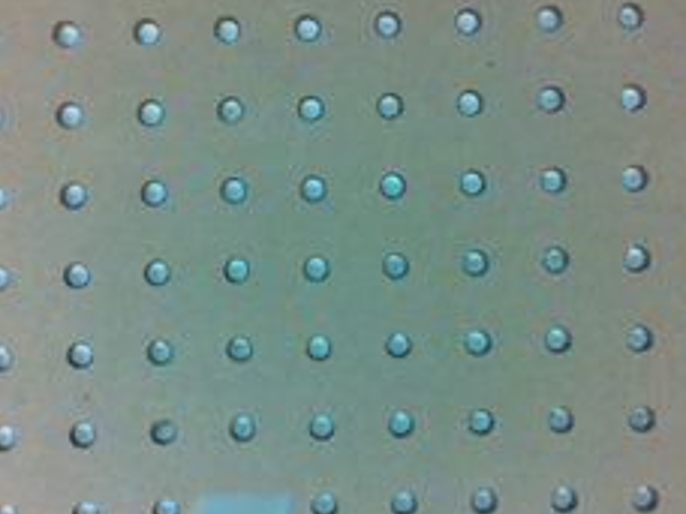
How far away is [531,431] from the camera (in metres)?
0.29

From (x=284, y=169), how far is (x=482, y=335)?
8.2 centimetres

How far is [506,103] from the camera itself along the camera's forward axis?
0.29 meters

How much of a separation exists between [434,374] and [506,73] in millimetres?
98

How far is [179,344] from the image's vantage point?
0.29 m

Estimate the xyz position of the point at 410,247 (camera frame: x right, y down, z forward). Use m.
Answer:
(0.022, -0.003, 0.294)

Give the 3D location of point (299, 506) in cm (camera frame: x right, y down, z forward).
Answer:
(-1.4, 8.0, 29.4)

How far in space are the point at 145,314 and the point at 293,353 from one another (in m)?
0.05

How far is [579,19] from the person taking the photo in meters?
0.29

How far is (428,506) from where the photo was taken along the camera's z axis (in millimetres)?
293

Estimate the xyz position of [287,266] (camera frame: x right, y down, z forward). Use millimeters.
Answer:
(-18, 3, 293)

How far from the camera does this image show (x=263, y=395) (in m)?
0.29

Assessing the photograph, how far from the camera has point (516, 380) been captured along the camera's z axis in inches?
11.56

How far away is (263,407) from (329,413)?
0.02 metres

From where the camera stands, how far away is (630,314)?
0.964 feet

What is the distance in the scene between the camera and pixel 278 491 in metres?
0.29

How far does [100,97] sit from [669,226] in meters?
0.18

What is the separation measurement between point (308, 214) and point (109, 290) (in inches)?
2.66
